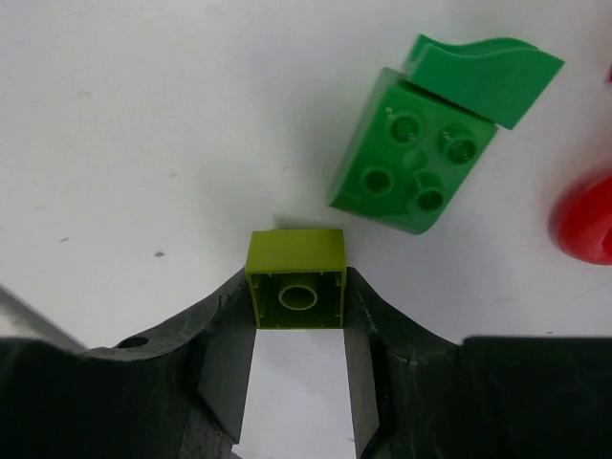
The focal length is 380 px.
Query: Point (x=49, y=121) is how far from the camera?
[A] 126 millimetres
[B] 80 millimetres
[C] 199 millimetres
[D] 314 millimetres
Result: A
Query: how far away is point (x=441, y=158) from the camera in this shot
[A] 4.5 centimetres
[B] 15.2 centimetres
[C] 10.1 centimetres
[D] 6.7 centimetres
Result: C
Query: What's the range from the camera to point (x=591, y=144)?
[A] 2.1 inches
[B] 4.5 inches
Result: B
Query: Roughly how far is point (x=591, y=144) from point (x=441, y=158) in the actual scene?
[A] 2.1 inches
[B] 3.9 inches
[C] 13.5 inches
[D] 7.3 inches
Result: A
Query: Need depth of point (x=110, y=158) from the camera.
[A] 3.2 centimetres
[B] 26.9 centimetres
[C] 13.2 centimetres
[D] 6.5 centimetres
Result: C
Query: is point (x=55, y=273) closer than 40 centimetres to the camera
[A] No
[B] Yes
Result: B
